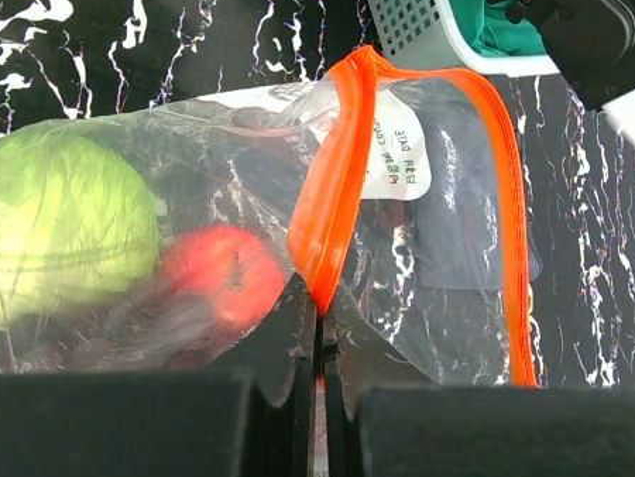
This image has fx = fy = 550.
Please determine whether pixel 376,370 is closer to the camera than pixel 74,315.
Yes

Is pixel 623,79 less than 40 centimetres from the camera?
Yes

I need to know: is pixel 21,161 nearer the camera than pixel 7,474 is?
No

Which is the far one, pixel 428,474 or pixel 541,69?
That would be pixel 541,69.

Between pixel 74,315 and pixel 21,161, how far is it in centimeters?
Close to 7.4 centimetres.

